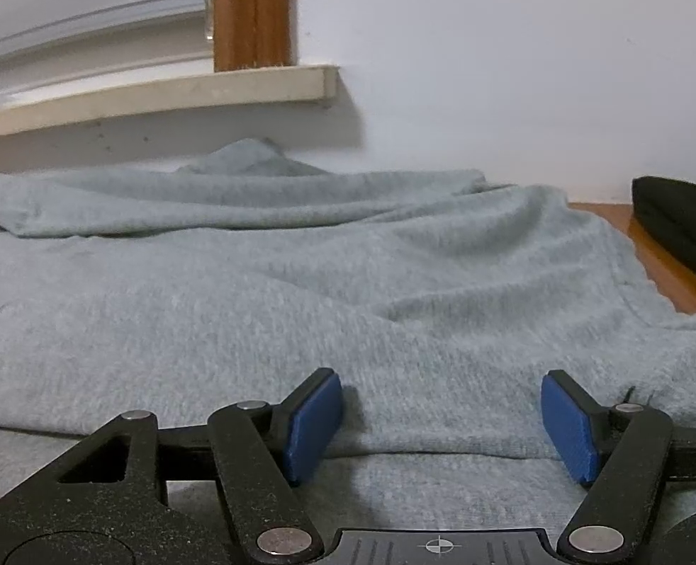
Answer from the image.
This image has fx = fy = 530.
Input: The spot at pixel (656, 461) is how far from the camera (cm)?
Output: approximately 6.9cm
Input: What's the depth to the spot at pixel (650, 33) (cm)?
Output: approximately 34.1cm
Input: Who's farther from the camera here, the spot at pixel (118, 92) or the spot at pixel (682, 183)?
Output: the spot at pixel (118, 92)
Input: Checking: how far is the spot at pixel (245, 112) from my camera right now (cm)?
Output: approximately 43.1cm
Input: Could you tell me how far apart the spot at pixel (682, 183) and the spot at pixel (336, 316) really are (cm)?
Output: approximately 33.8cm
